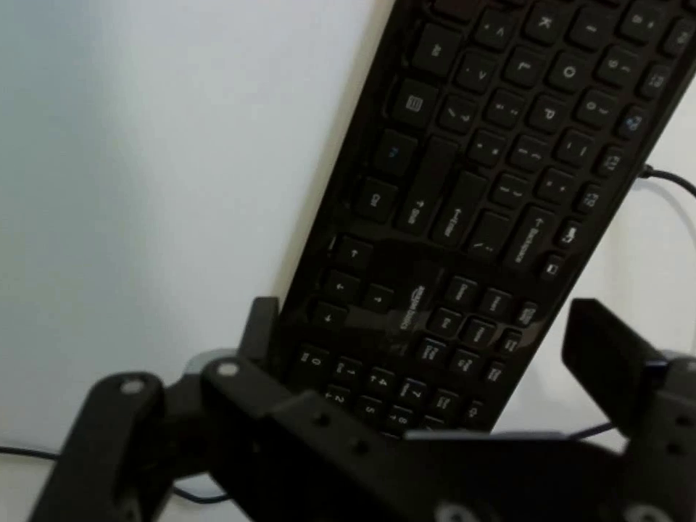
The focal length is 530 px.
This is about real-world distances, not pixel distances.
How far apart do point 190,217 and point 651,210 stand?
9.57 inches

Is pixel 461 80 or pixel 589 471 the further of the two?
pixel 461 80

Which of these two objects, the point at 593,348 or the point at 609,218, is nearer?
the point at 593,348

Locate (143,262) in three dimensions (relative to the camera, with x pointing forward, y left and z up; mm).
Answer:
(277, 108, -1)

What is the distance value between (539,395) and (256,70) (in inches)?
9.80

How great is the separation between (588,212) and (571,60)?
7.1 cm

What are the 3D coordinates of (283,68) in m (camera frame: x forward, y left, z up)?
(0.248, 0.030, 0.090)

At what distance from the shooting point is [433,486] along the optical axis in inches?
2.91

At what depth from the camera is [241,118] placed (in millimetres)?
254

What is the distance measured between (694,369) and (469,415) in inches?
7.66

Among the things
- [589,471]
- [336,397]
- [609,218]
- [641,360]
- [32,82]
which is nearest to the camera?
[589,471]

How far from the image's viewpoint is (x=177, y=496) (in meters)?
0.333

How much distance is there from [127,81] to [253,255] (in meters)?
0.103

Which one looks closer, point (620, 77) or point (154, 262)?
point (620, 77)

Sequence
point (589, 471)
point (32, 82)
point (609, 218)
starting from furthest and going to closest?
point (609, 218)
point (32, 82)
point (589, 471)

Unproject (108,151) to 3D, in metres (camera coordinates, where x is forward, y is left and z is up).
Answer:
(0.254, 0.117, 0.054)

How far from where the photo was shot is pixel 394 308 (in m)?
0.280

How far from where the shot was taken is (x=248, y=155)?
26.1cm

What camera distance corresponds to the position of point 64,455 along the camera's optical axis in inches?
3.39

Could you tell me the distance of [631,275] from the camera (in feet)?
1.004

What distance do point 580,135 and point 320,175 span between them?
12.2 centimetres

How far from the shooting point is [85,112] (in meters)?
0.246

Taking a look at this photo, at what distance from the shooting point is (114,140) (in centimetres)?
25.2
